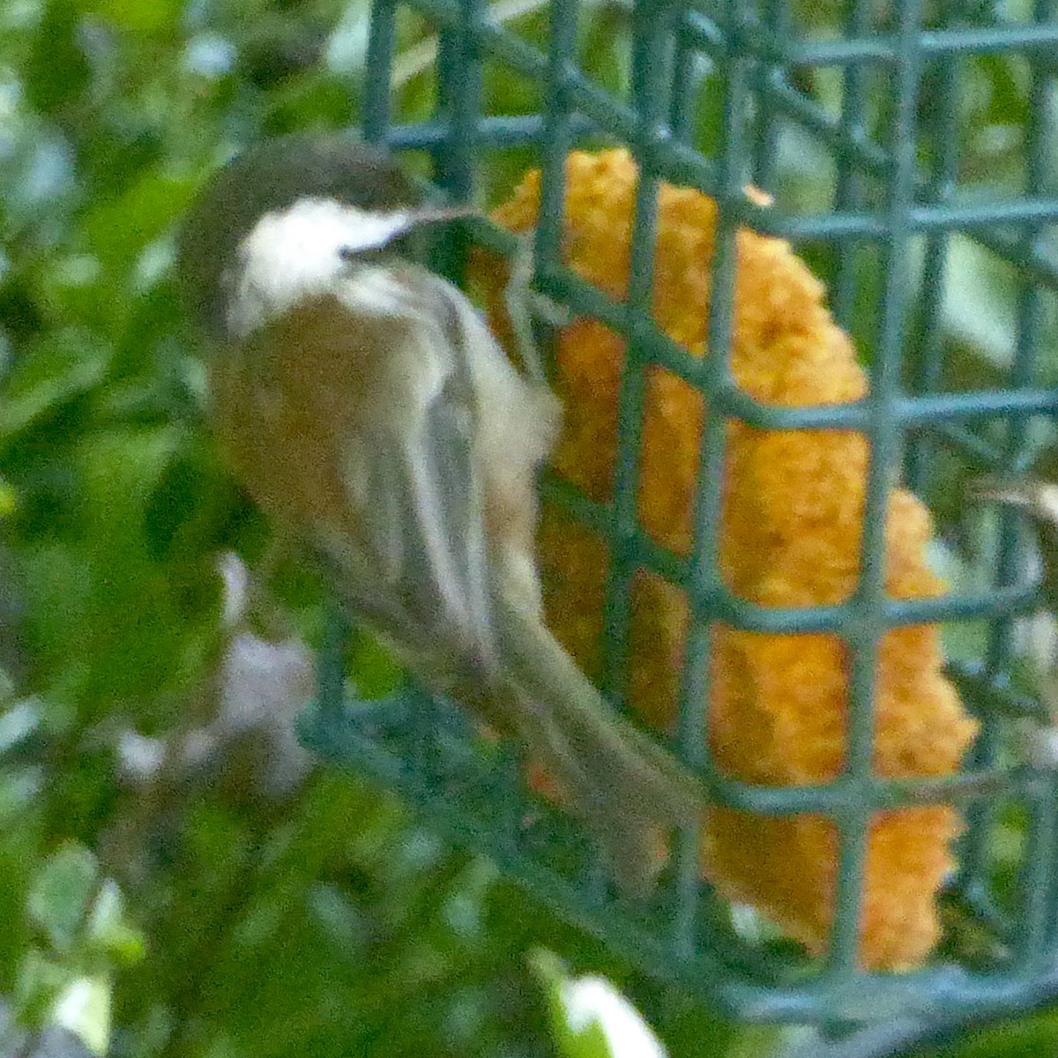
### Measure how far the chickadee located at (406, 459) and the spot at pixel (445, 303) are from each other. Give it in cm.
Around 2.3 centimeters.

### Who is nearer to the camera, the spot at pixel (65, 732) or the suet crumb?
Pretty sure it's the suet crumb.

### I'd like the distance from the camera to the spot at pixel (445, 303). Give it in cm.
The camera is 46.0 centimeters from the spot at pixel (445, 303).

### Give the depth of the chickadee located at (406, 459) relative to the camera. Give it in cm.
The camera is 45.1 centimeters from the chickadee located at (406, 459).

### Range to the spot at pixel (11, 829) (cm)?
Estimated at 47.5 centimeters.

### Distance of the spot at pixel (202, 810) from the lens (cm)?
The depth is 50.2 centimeters.

